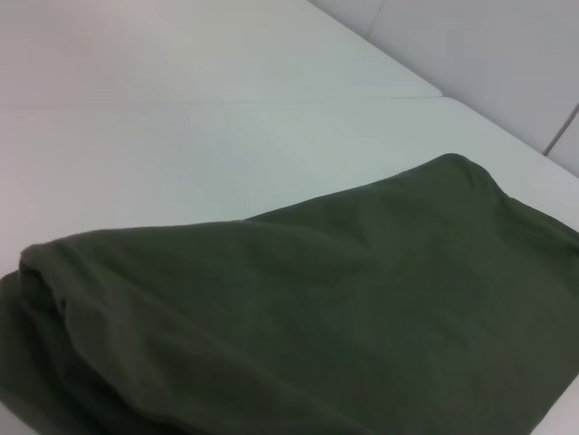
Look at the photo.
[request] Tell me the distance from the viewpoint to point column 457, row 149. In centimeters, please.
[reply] 71.8 cm
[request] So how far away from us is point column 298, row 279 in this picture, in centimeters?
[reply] 35.5 cm
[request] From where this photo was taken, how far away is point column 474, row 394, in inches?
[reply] 13.1 in
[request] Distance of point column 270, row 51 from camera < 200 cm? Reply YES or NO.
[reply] YES
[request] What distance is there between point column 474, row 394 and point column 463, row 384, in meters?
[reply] 0.008 m
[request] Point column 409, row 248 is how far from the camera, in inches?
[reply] 18.1 in
